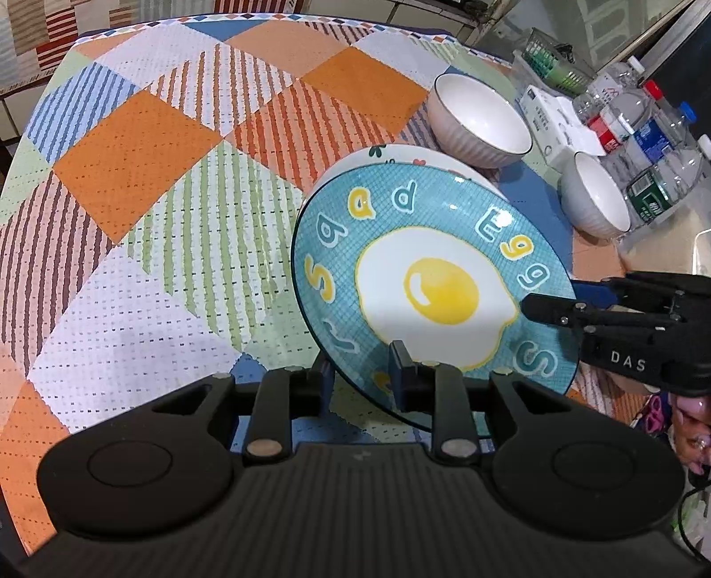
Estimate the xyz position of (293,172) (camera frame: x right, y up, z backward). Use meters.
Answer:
(-0.054, 0.084, -0.260)

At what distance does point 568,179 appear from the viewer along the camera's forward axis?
13.18 inches

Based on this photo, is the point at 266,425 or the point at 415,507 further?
the point at 266,425

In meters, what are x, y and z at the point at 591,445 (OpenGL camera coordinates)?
(0.050, -0.037, -0.051)

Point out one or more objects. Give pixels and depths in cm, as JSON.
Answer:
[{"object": "tabletop", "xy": [133, 178], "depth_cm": 21.2}, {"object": "white plate", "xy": [391, 156], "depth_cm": 23.6}]

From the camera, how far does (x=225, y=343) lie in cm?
19.5

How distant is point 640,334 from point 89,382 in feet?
1.032

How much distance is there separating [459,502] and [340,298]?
135mm

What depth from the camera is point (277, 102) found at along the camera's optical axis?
28.7 centimetres

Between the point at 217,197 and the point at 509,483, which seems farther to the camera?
the point at 217,197

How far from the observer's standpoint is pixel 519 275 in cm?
22.9

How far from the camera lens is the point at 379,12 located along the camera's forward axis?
984 mm

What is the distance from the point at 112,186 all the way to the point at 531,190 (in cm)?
43.9

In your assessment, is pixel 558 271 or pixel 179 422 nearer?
pixel 179 422

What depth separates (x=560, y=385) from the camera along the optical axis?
0.174m

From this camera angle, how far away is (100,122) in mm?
217

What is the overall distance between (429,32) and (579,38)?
2081 mm

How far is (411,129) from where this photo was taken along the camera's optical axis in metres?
0.330
